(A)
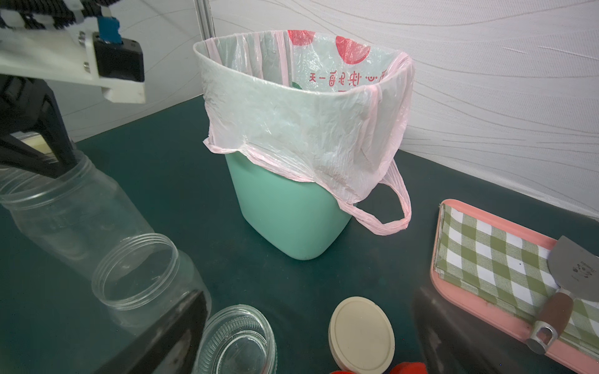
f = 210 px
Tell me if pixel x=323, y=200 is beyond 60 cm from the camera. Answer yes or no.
No
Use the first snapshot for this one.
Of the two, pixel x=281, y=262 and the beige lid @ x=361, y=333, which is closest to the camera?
beige lid @ x=361, y=333
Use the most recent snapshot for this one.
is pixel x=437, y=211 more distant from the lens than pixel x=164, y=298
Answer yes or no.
Yes
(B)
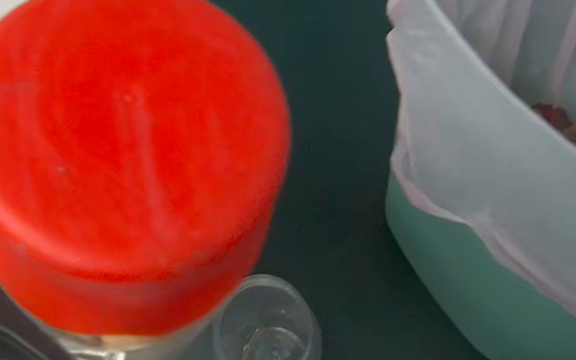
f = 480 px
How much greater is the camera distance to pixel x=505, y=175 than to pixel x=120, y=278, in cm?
16.5
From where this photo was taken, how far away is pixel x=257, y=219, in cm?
8.1
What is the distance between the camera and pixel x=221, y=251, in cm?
7.6
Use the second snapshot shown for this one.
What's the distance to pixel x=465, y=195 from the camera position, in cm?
25.8
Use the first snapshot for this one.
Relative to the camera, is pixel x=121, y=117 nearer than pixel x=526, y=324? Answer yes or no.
No
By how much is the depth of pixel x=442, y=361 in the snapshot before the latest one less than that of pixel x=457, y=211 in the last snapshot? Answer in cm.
18.1
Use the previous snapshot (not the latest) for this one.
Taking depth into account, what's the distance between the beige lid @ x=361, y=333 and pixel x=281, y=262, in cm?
14.5
